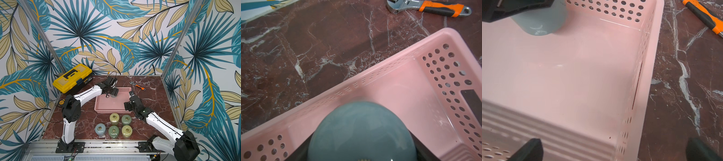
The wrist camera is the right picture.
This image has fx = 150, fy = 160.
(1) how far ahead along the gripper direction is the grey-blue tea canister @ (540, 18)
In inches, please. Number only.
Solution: 6
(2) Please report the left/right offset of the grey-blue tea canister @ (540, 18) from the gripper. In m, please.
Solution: left by 0.10
